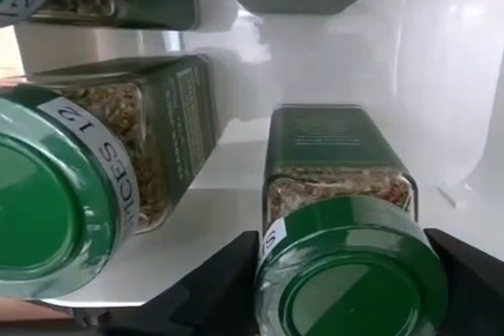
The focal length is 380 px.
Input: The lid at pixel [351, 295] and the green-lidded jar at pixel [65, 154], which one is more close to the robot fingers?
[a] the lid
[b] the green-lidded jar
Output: a
